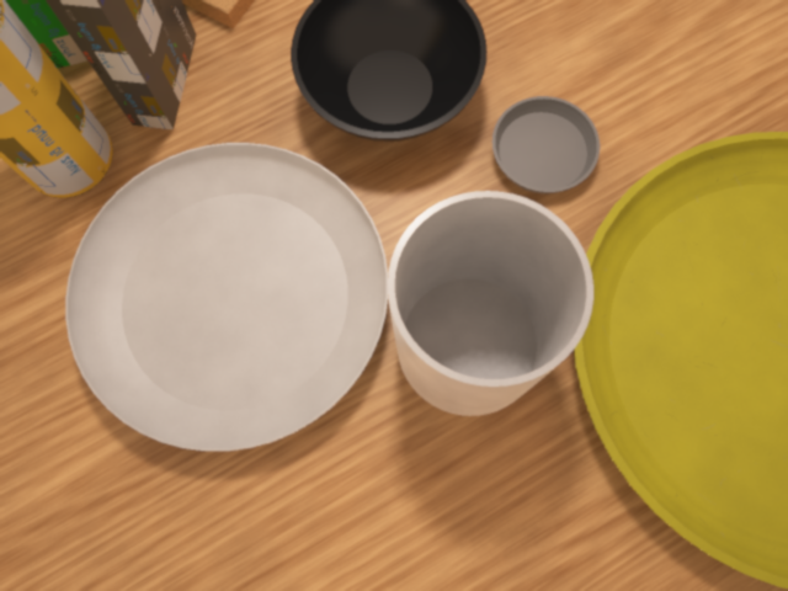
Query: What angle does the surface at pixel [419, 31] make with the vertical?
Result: 44°
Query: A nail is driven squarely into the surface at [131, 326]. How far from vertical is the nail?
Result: 0°
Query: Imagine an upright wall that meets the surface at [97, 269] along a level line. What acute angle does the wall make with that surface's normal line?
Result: 33°
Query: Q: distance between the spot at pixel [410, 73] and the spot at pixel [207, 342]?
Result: 20 cm
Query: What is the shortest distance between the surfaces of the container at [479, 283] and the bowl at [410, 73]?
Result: 7 cm
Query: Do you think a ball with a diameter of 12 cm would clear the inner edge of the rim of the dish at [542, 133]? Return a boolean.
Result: false
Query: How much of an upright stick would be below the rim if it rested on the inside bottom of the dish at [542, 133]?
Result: 1 cm
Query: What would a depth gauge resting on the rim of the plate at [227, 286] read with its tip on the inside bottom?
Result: 2 cm
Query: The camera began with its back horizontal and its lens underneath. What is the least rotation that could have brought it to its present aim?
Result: 17°
